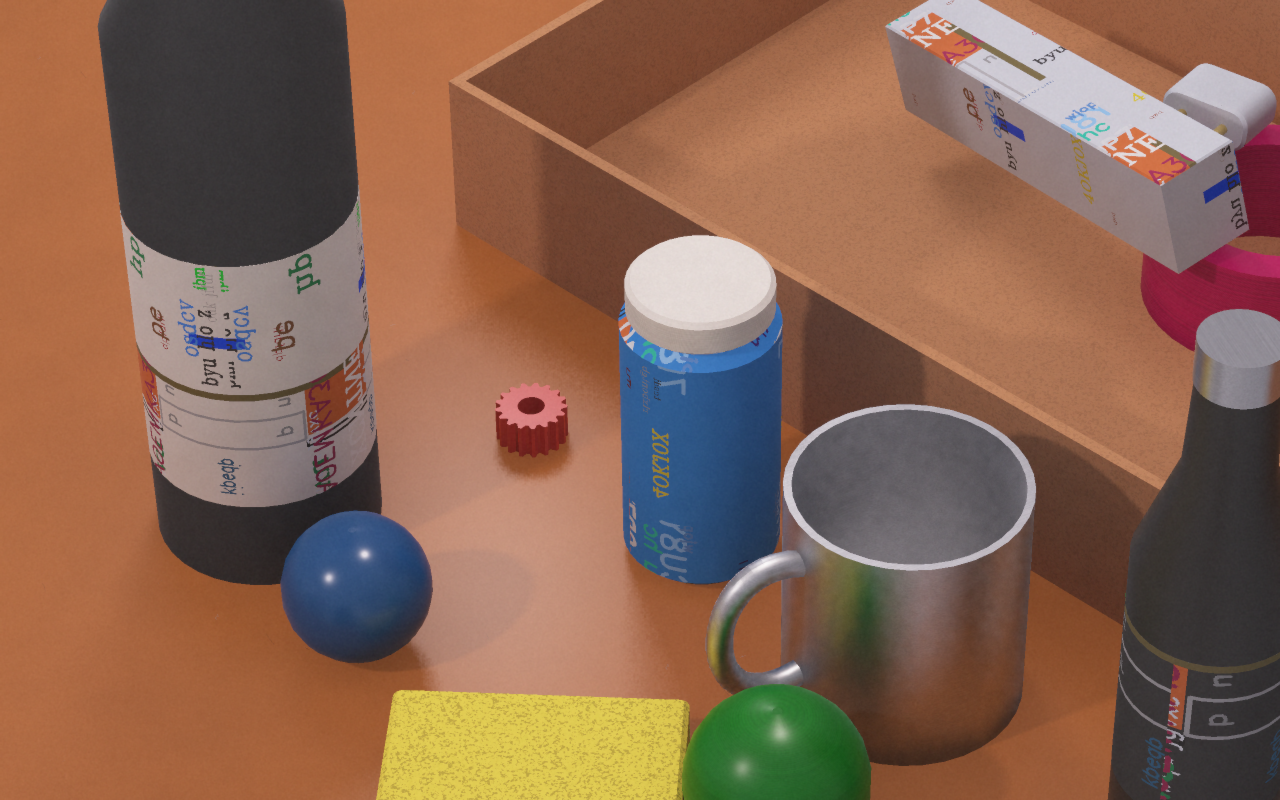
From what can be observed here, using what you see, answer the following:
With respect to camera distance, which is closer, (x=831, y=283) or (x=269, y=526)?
(x=269, y=526)

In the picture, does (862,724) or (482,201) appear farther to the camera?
(482,201)

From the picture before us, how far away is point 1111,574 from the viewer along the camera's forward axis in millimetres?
1482

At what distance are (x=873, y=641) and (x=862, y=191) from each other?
1.140 feet

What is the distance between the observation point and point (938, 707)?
55.86 inches

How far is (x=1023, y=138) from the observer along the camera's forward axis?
1.622 m

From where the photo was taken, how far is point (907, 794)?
1.425 metres

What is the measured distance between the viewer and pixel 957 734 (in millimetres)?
1431

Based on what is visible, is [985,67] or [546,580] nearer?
[546,580]

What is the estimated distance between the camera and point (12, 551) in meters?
1.533

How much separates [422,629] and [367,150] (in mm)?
310

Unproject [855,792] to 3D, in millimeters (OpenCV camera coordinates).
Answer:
(75, 136, 1365)

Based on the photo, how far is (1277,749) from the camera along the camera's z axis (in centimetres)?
134.9

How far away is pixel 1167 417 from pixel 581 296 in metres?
0.250

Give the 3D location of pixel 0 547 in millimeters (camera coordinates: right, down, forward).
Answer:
(-249, 57, 1535)

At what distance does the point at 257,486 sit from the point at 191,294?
92mm

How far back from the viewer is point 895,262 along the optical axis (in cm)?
166.1
